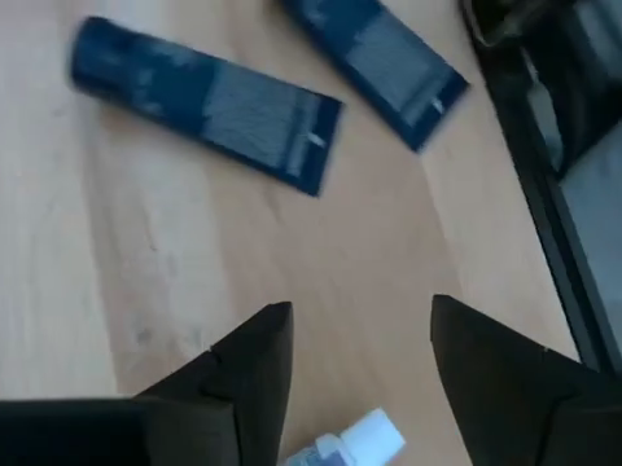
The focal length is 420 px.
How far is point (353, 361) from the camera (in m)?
0.161
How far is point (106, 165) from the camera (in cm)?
16.4
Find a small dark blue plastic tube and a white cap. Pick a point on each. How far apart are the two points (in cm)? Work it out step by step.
Small dark blue plastic tube: pixel (223, 104), depth ≈ 15.7 cm
White cap: pixel (373, 439), depth ≈ 13.9 cm
Offset in the image plane ≈ 12.9 cm
Depth offset = 15.7 − 13.9 = 1.8 cm
Straight-line distance = √(offset in the image plane² + depth offset²) = √(12.9² + 1.8²) = 13.0 cm
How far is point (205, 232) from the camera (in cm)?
16.4
